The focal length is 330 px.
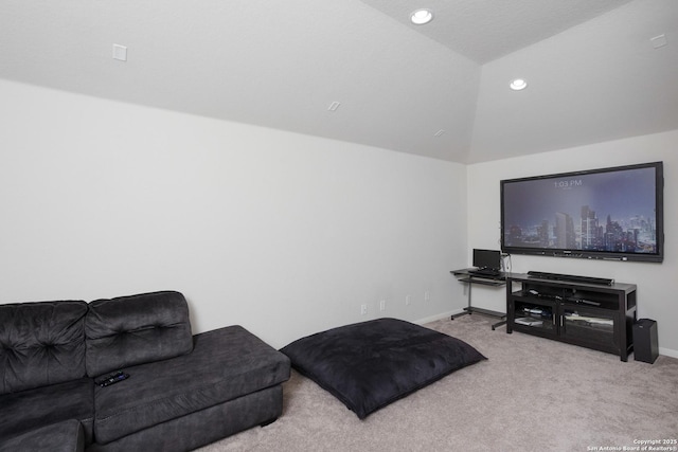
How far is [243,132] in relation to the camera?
321 centimetres

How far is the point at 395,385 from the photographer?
2609 millimetres

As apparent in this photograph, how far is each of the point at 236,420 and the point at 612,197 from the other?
4.50m

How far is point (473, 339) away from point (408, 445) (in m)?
2.31

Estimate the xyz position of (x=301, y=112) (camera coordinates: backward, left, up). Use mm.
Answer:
(-3232, 364, 1099)

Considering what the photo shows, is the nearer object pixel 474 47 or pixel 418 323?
pixel 474 47

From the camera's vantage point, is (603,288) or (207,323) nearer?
(207,323)

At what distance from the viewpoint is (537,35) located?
268cm

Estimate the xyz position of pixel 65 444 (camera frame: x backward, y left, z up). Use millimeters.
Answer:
(-1518, 1246, -993)

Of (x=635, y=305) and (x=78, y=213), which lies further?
(x=635, y=305)

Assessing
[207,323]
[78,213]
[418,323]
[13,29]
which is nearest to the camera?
[13,29]

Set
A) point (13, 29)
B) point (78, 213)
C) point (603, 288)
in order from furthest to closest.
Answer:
point (603, 288), point (78, 213), point (13, 29)

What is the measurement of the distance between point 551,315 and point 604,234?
1.15 metres

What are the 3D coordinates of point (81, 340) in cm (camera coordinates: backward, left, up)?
(-224, 174, -77)

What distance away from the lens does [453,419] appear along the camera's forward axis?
7.86 ft

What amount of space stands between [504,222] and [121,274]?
473 cm

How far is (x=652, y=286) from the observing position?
3697 mm

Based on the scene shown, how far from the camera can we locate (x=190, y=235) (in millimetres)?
2932

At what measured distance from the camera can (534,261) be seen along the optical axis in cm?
466

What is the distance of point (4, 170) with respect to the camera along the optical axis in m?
2.25

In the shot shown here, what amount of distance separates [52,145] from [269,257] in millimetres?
1897

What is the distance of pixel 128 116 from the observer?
2664mm

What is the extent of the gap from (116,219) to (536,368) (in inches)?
157
